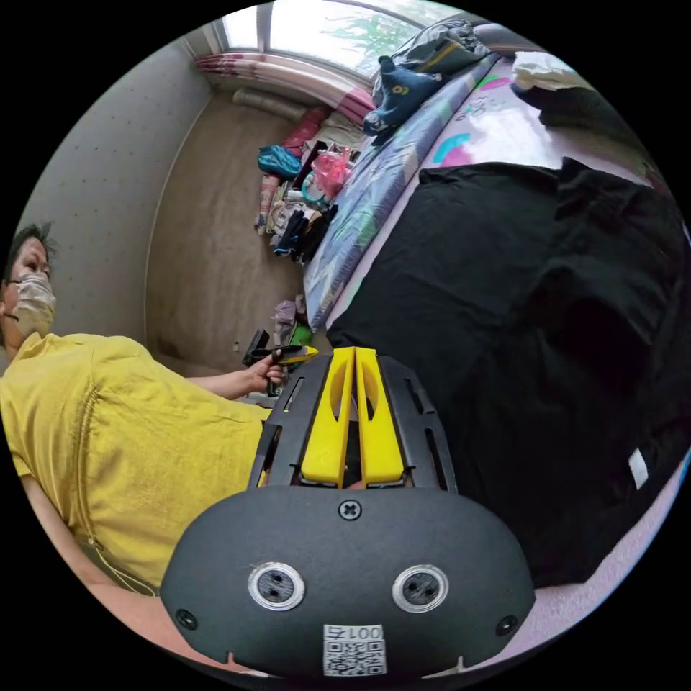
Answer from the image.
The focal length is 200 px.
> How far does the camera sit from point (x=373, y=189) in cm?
57.4 cm
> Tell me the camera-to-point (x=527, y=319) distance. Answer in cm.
18.0 cm
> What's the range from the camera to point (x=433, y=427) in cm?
7.1 cm
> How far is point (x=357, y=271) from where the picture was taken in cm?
62.1 cm
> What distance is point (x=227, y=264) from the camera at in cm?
225.0 cm
